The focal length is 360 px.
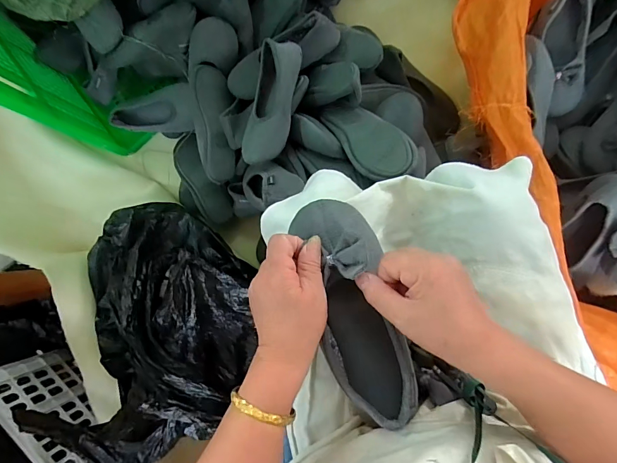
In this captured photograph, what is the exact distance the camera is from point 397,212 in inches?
17.95

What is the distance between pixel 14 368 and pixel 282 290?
756 millimetres

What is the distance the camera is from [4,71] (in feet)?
2.068

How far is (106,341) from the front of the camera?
0.709 metres

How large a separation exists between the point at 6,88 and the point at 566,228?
940 mm

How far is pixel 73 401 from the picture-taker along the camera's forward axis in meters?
0.773

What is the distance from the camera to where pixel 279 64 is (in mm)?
640

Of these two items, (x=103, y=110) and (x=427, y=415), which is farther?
(x=103, y=110)

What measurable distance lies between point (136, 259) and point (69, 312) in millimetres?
187

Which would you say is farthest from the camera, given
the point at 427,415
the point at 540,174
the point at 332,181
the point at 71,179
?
the point at 71,179

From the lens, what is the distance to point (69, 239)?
805mm

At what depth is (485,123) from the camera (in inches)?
22.91

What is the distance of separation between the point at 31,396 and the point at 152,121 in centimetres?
62.6

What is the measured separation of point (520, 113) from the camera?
1.827 feet

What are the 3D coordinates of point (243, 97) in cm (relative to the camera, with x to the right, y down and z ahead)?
(-13.1, -27.1, 72.1)

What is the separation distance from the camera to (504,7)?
2.007 ft

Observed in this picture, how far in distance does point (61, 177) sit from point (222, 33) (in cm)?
51.8

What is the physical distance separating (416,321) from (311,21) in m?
0.635

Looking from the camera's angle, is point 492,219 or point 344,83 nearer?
point 492,219

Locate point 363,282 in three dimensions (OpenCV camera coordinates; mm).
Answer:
(50, 47, 332)

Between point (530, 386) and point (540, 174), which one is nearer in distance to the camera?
point (530, 386)

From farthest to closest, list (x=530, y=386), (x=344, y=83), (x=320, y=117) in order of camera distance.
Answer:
(x=320, y=117) > (x=344, y=83) > (x=530, y=386)

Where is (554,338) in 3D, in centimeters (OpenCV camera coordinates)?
(24.8, 10.8, 36.5)
